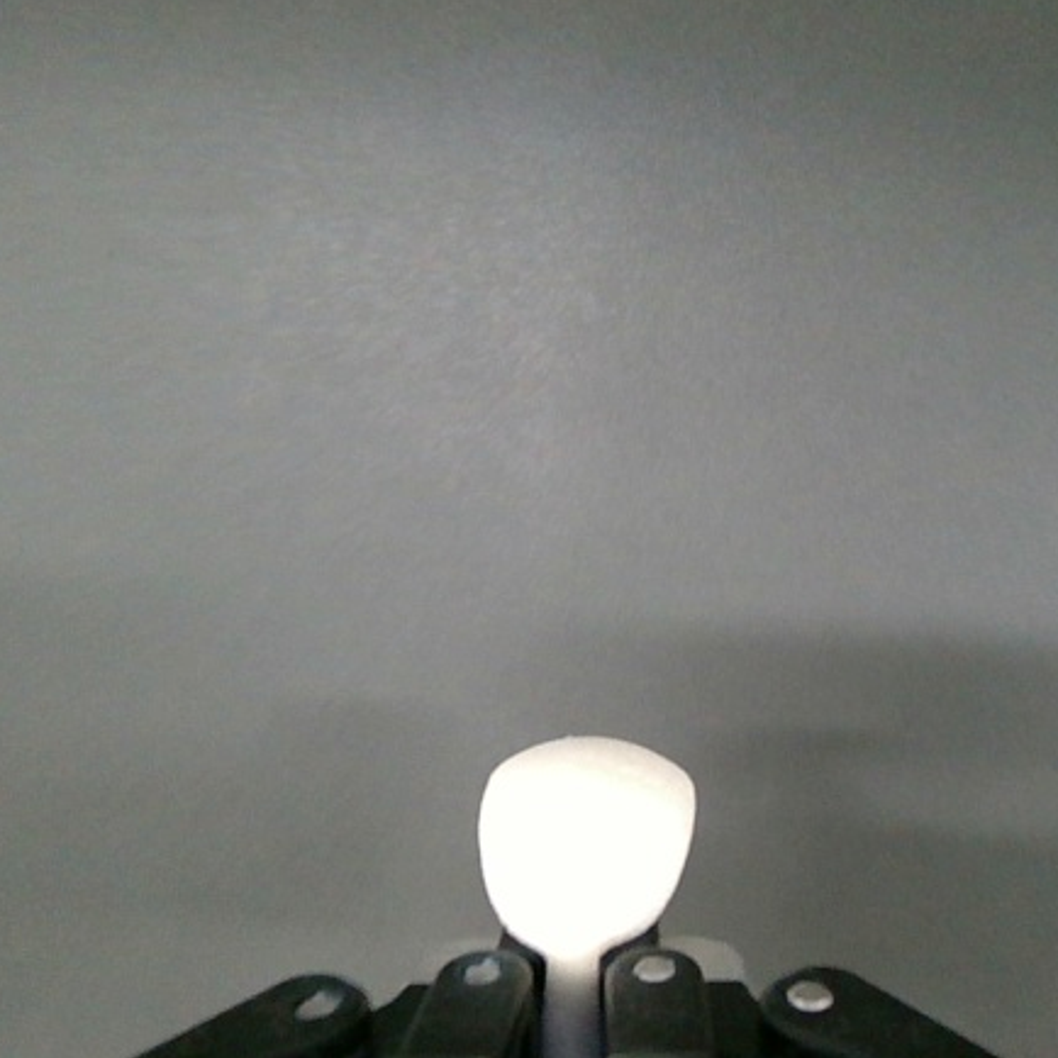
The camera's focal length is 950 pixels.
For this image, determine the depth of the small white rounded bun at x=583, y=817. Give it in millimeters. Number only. 148
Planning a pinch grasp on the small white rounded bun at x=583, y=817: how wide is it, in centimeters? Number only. 3.3
